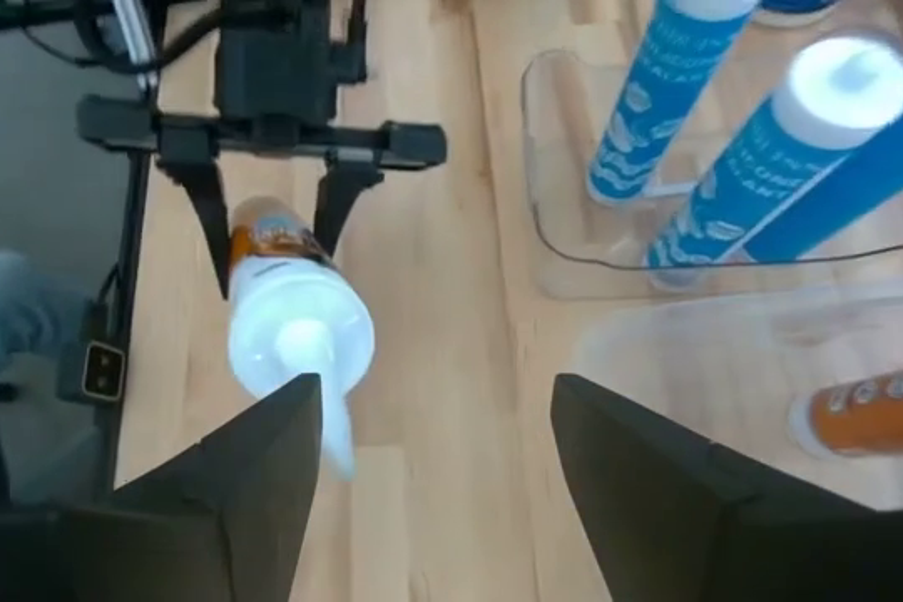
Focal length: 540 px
Measured at the fingertips, my distance to the blue tube at (887, 166) is thirty-three centimetres.
